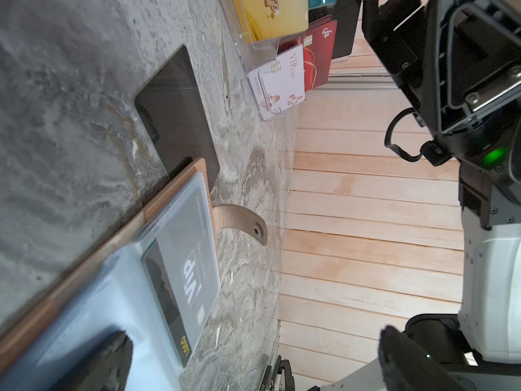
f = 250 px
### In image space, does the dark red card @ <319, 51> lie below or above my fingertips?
above

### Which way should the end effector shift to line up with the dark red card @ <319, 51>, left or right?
right

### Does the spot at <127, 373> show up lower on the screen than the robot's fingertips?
yes

